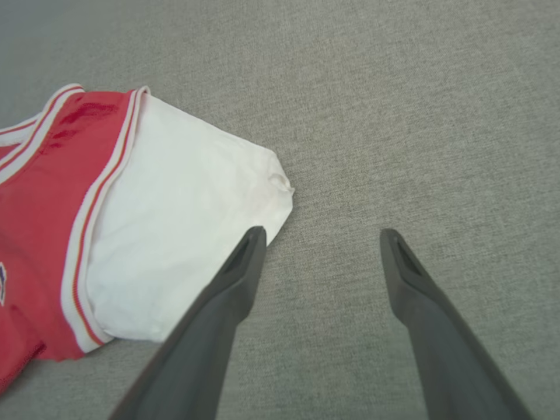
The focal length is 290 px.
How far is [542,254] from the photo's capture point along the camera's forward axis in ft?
0.358

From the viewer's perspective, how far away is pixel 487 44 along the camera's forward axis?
0.471 ft

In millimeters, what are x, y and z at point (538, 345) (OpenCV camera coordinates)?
(105, 55, 103)

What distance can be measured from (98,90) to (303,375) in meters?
0.242

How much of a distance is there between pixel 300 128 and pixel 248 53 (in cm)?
7.3

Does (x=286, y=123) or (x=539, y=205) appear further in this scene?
(x=286, y=123)

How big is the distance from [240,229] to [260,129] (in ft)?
0.201

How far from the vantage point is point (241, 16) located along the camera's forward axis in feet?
0.684

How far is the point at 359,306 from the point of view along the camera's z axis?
0.128m

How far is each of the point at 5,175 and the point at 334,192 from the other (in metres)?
0.237

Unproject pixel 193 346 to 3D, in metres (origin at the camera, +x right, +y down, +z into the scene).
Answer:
(-0.019, 0.030, 0.066)

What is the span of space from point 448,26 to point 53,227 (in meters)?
0.256

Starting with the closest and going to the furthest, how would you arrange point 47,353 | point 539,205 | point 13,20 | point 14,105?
point 539,205, point 47,353, point 14,105, point 13,20

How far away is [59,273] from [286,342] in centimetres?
12.7

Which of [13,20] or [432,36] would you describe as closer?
[432,36]

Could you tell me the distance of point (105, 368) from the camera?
16.1 cm

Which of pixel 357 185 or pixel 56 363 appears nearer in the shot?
pixel 357 185

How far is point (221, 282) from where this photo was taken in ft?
0.270

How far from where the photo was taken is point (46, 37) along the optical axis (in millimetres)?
302

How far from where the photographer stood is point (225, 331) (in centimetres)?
7.5

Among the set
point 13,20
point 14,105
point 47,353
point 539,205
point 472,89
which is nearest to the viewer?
point 539,205

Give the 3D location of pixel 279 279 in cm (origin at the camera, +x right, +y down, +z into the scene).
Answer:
(0.0, 3.4, 14.2)

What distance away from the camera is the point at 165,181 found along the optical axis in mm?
167
